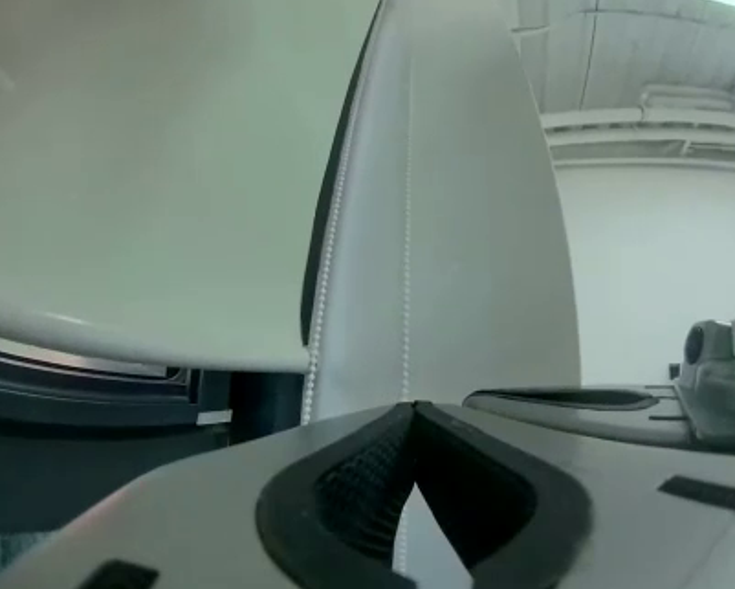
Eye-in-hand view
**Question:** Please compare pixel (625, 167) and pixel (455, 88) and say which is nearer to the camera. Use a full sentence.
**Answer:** Of pixel (625, 167) and pixel (455, 88), the camera is closer to pixel (455, 88).

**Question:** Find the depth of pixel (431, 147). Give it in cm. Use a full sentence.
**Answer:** The range from the camera to pixel (431, 147) is 25.3 centimeters.

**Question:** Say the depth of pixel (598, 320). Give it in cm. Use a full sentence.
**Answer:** Pixel (598, 320) is at a depth of 123.2 centimeters.

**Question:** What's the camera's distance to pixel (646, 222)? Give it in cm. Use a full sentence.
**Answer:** The camera is separated from pixel (646, 222) by 118.0 centimeters.

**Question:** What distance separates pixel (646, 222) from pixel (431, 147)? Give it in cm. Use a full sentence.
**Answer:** A straight line from pixel (646, 222) to pixel (431, 147) would be 191.7 centimeters long.

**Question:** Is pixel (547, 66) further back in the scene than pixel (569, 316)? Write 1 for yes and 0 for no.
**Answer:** 1

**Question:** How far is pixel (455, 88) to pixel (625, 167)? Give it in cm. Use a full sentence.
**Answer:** The distance from pixel (455, 88) to pixel (625, 167) is 202.5 centimeters.

